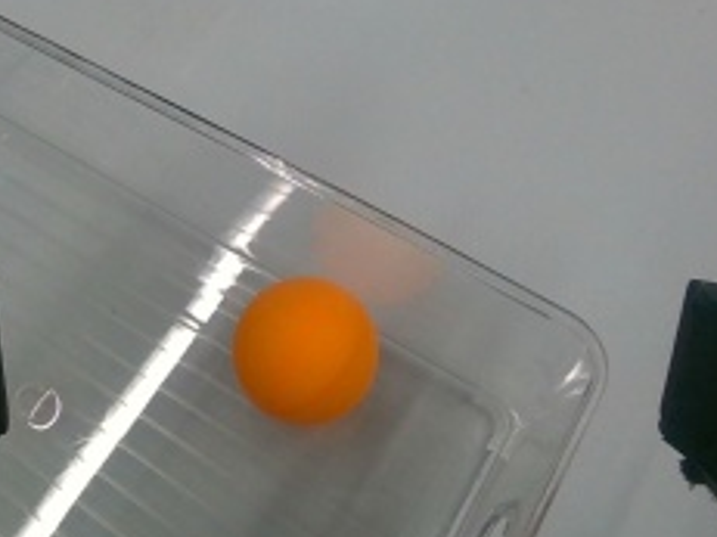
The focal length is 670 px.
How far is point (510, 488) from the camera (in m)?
0.188
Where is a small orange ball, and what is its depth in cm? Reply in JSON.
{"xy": [308, 336], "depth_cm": 16.9}
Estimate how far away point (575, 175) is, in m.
0.222
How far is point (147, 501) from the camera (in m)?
0.198
